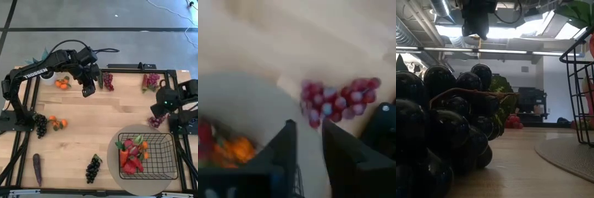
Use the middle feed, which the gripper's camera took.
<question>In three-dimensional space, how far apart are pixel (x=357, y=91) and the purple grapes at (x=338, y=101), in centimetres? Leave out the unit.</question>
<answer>3.4</answer>
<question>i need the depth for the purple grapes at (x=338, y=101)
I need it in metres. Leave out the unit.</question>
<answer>0.262</answer>
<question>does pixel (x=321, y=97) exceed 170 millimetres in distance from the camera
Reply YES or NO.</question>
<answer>YES.</answer>
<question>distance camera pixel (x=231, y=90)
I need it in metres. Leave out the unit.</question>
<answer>0.325</answer>
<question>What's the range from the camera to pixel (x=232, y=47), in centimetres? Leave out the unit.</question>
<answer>31.5</answer>
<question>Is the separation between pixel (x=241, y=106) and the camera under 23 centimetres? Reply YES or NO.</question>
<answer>NO.</answer>
